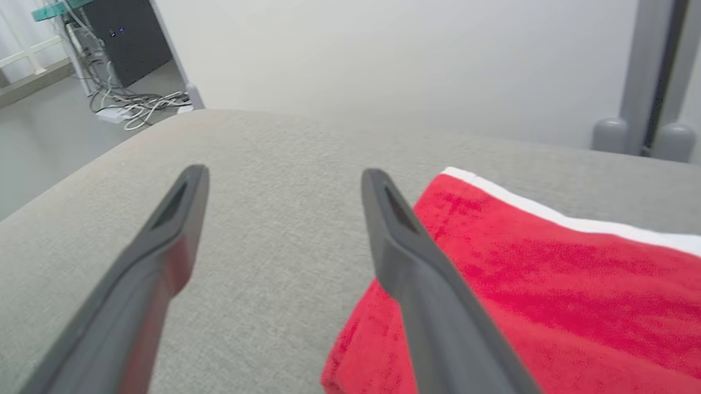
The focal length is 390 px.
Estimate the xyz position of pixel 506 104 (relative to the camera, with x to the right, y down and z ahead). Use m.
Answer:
(0.240, -0.146, 0.636)

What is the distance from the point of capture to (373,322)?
185mm

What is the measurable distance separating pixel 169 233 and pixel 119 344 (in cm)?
2.5

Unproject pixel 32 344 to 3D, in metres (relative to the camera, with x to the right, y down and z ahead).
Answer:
(-0.232, 0.111, 0.261)

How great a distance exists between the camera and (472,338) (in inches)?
2.67

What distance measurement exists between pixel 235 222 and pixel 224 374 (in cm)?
13.4

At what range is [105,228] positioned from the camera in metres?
0.36

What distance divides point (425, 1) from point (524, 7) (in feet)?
0.46

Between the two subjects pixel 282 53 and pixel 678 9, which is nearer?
pixel 678 9

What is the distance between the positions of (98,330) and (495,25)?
2.061ft

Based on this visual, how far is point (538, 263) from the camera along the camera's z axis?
0.662 ft

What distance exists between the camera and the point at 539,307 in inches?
7.56

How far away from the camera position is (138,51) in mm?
1951

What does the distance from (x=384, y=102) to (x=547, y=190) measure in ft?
1.55

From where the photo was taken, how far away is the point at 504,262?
0.672 ft

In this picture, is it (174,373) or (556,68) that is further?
(556,68)

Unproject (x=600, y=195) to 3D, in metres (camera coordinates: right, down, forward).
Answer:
(0.178, -0.003, 0.307)

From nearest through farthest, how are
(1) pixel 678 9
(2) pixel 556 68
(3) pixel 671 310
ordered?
(3) pixel 671 310 < (1) pixel 678 9 < (2) pixel 556 68

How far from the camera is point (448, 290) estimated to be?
0.07 m

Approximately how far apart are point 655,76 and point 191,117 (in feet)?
2.07

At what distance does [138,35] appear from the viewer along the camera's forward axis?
1.89 meters

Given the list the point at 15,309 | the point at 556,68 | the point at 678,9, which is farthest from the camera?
the point at 556,68
